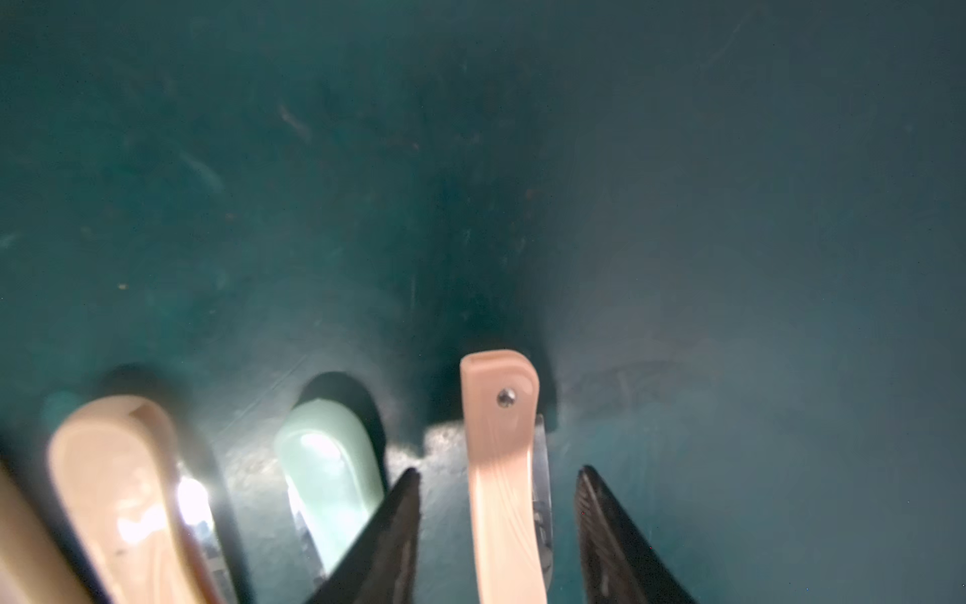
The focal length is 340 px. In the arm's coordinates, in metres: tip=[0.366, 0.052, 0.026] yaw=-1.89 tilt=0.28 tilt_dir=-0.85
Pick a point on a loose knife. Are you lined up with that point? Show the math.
Loose knife: at (499, 398)
Spot straight below the gripper: (486, 492)
Gap right in the picture ≈ 0.003 m
Gap up in the picture ≈ 0.026 m
Picture right, in the arm's axes = (cos(yaw), sin(yaw)) = (cos(-1.89), sin(-1.89)) = (-0.314, -0.949)
Picture up, in the arm's axes = (-sin(yaw), cos(yaw)) = (0.949, -0.314)
Move = gap right × picture right + gap up × picture up = 0.003 × (-0.314, -0.949) + 0.026 × (0.949, -0.314) = (0.024, -0.011) m
Target = tip + move = (0.366, 0.052) + (0.024, -0.011) = (0.390, 0.041) m
Distance to move = √(0.024² + (-0.011)²) = 0.026 m
Lined up (within 0.02 m)? 0.026 ≥ 0.02, so no
